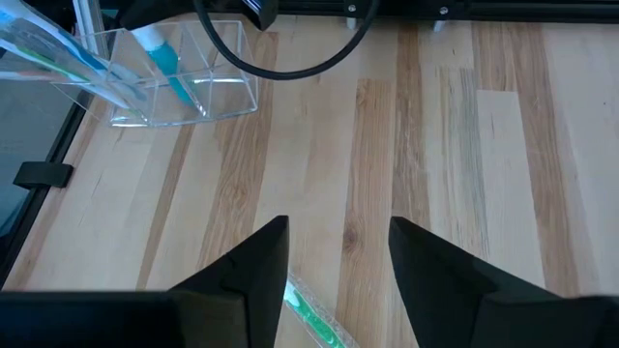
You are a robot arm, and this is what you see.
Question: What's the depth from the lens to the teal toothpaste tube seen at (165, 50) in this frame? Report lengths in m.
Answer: 0.304 metres

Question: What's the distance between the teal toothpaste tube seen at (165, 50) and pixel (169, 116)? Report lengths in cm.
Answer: 8.2 centimetres

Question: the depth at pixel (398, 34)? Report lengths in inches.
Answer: 15.1 inches

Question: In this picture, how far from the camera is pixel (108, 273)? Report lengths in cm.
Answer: 29.7 centimetres

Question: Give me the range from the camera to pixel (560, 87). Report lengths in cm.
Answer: 33.8 centimetres

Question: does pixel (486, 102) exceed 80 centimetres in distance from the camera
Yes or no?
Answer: no

